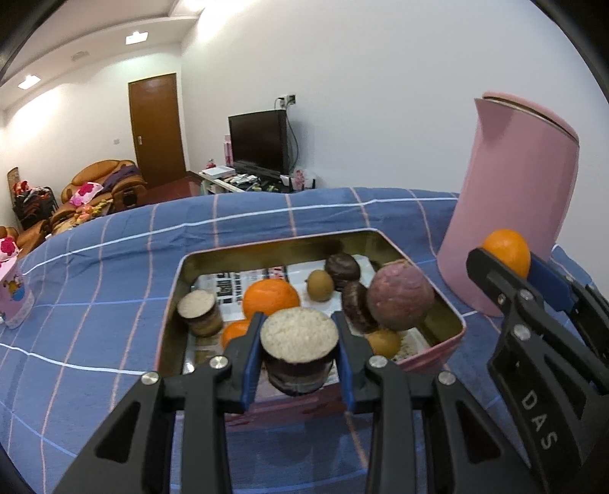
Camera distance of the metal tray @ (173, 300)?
16.0 centimeters
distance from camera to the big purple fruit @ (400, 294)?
13.9 centimeters
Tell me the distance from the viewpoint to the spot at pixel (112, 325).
18.0 centimeters
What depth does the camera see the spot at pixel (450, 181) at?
79.9 centimeters
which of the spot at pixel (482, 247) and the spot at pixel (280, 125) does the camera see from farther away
the spot at pixel (280, 125)
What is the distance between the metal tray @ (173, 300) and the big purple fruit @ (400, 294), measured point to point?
16.3 centimeters
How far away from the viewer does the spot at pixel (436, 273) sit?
24.2 centimeters
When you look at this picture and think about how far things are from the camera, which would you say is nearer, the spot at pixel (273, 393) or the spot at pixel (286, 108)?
the spot at pixel (273, 393)
